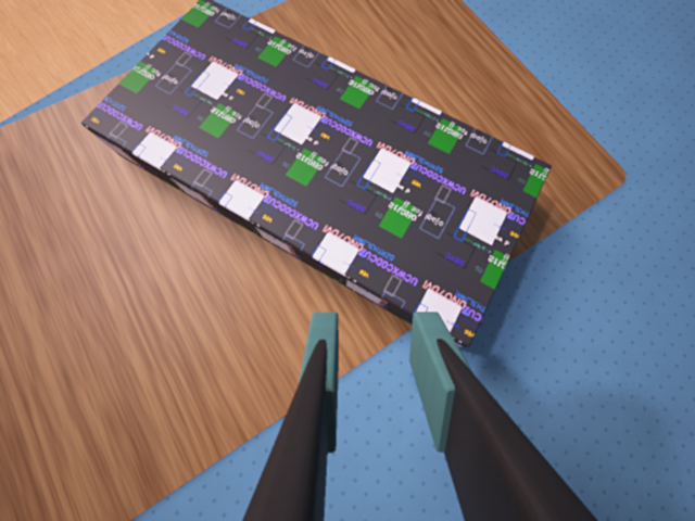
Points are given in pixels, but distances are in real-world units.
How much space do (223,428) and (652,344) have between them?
0.822 feet

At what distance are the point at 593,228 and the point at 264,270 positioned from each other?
0.213 meters

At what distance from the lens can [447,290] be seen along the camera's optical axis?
148 mm

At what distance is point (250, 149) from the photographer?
0.166m

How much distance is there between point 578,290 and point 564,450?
91mm

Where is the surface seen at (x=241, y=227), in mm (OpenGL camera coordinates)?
(-67, 21, -188)

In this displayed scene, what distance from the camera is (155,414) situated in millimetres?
161

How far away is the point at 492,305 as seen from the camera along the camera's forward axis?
7.10 inches

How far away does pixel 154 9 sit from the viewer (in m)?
1.176

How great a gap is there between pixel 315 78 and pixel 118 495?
0.249 metres

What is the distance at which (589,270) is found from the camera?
18.7 centimetres

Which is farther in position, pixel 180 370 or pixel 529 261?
pixel 529 261

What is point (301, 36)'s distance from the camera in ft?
0.747

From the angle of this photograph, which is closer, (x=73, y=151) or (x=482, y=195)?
(x=482, y=195)

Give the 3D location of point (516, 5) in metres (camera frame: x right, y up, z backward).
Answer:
(0.137, 0.206, -0.241)

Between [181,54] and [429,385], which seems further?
[181,54]

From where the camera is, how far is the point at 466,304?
146 millimetres

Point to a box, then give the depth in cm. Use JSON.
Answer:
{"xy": [326, 164], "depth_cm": 16.4}
